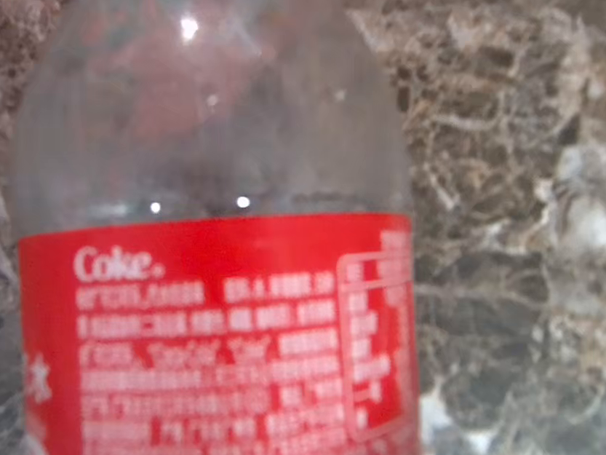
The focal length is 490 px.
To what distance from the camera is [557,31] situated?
120mm

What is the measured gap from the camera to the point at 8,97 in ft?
0.368

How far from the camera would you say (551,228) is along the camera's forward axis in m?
0.119

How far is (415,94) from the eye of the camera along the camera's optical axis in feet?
0.386

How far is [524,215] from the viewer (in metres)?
0.118

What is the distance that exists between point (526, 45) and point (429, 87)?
0.076ft

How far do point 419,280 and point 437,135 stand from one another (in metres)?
0.031

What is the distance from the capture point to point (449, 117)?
0.387 feet

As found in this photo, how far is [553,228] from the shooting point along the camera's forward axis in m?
0.119

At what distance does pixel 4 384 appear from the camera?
4.34 inches

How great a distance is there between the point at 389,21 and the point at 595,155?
2.12 inches

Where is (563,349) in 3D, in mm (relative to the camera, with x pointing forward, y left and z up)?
(118, -56, -25)

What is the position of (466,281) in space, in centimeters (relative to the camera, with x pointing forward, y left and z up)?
(11.7, -3.6, -1.1)

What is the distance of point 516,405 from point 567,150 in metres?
0.055

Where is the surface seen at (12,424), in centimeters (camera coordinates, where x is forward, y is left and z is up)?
(11.0, 7.1, -4.4)

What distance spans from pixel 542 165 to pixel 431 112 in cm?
2.7

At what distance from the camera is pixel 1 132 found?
112mm
